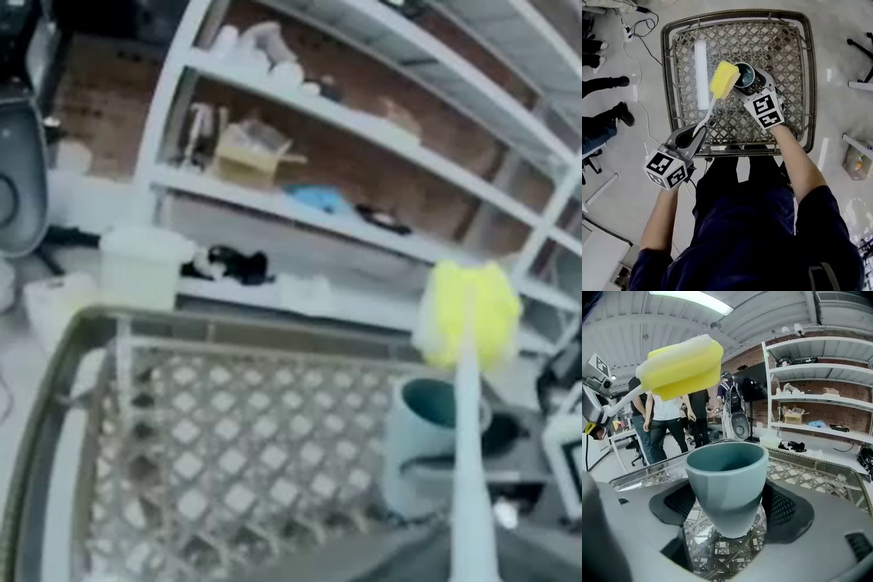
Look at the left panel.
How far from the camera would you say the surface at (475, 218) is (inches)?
87 in

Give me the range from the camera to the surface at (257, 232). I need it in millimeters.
2114 mm

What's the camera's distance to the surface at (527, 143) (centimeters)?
177 cm

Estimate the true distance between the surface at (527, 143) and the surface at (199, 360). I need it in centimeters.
221 cm

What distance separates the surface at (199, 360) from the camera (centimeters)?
45 cm

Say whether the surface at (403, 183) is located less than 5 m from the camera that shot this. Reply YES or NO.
YES

